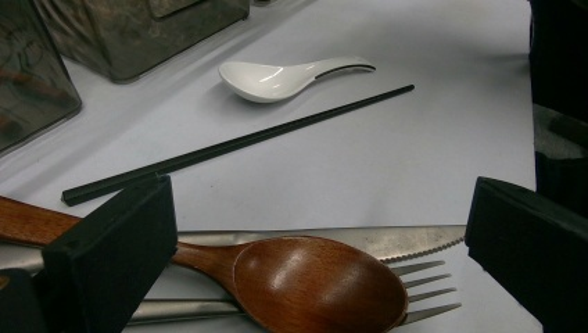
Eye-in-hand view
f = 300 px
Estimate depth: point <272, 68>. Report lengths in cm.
21.3
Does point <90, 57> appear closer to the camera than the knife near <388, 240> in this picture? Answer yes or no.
No.
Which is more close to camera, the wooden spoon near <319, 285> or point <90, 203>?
wooden spoon near <319, 285>
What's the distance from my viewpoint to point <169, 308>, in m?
0.113
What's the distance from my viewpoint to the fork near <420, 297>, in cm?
13.2
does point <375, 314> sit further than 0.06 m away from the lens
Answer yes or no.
Yes.
